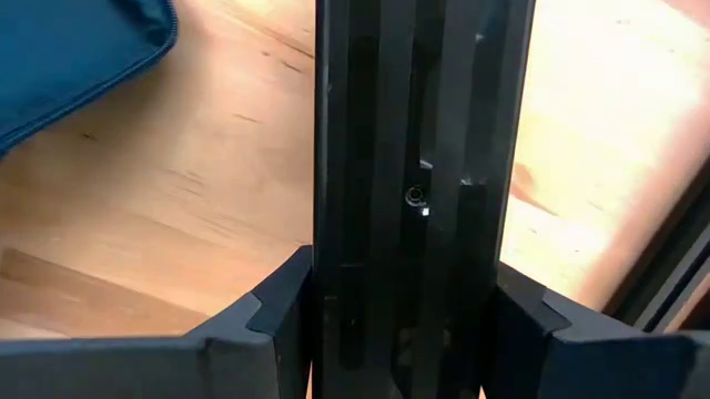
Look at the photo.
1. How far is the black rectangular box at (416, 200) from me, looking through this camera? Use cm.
Somewhere near 7.1 cm.
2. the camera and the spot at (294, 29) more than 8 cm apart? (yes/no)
Yes
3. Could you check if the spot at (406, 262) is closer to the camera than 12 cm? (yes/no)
Yes
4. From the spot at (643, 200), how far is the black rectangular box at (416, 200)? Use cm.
~19.7 cm
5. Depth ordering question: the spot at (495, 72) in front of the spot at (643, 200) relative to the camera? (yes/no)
Yes
